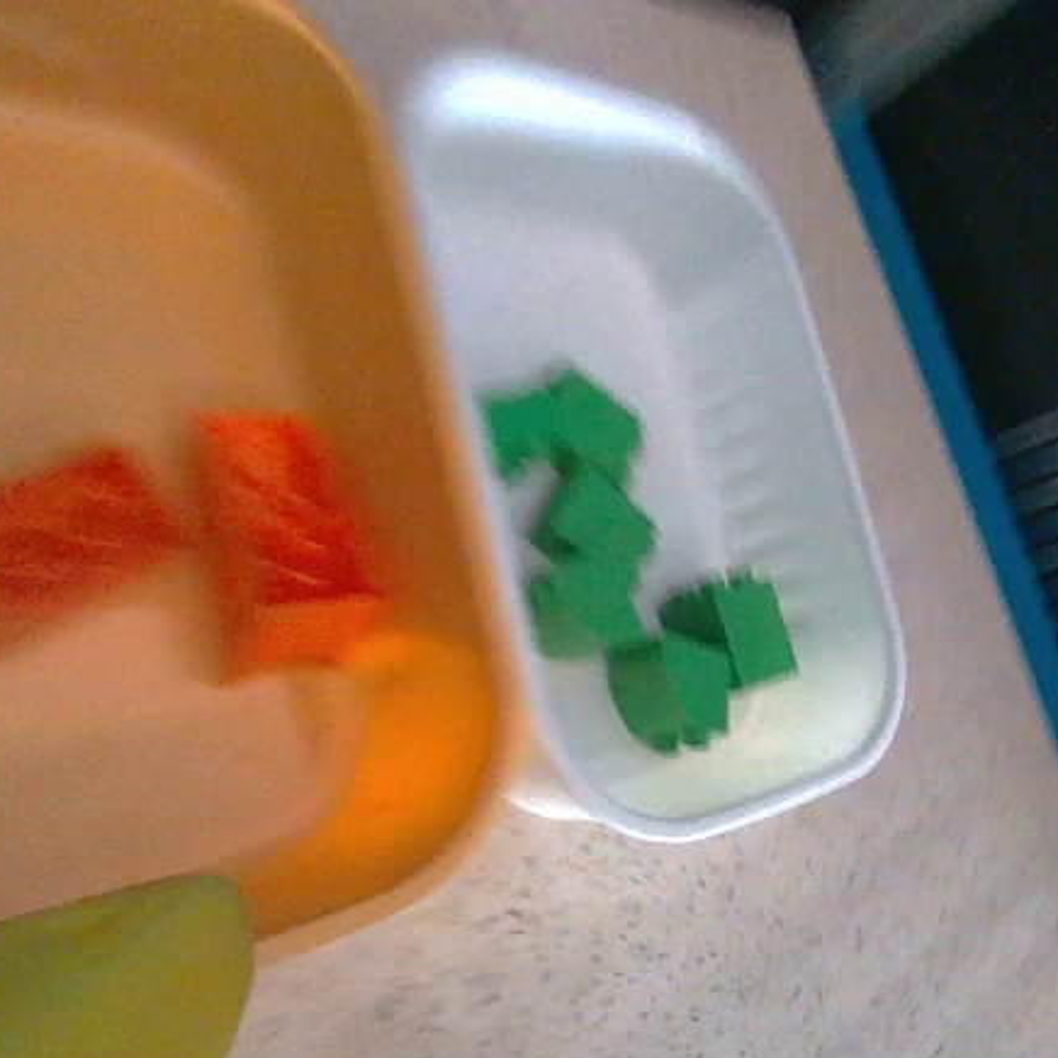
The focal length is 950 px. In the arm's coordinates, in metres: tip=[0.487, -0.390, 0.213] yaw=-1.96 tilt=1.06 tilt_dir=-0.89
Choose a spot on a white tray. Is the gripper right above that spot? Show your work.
White tray: at (716, 268)
Spot straight below the gripper: (164, 951)
Gap right in the image: about 0.144 m
Gap up in the image: about 0.262 m
Image right, in the arm's axes = (cos(yaw), sin(yaw)) = (cos(-1.96), sin(-1.96)) = (-0.379, -0.925)
Image up, in the arm's axes = (-sin(yaw), cos(yaw)) = (0.925, -0.379)
Move = gap right * image right + gap up * image up = 0.144 * (-0.379, -0.925) + 0.262 * (0.925, -0.379) = (0.188, -0.232) m
Goal = tip + move = (0.487, -0.390) + (0.188, -0.232) = (0.675, -0.622) m
Length of the move = sqrt(0.188^2 + (-0.232)^2) = 0.299 m
Lined up (within 0.02 m)? 0.299 >= 0.02, so no
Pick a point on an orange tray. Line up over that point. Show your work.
Orange tray: at (436, 511)
Spot straight below the gripper: (164, 951)
Gap right in the image: about 0.031 m
Gap up in the image: about 0.108 m
Image right, in the arm's axes = (cos(yaw), sin(yaw)) = (cos(-1.96), sin(-1.96)) = (-0.379, -0.925)
Image up, in the arm's axes = (-sin(yaw), cos(yaw)) = (0.925, -0.379)
Move = gap right * image right + gap up * image up = 0.031 * (-0.379, -0.925) + 0.108 * (0.925, -0.379) = (0.088, -0.070) m
Goal = tip + move = (0.487, -0.390) + (0.088, -0.070) = (0.575, -0.460) m
Length of the move = sqrt(0.088^2 + (-0.070)^2) = 0.112 m
Lined up before moving (within 0.02 m)? 0.112 >= 0.02, so no
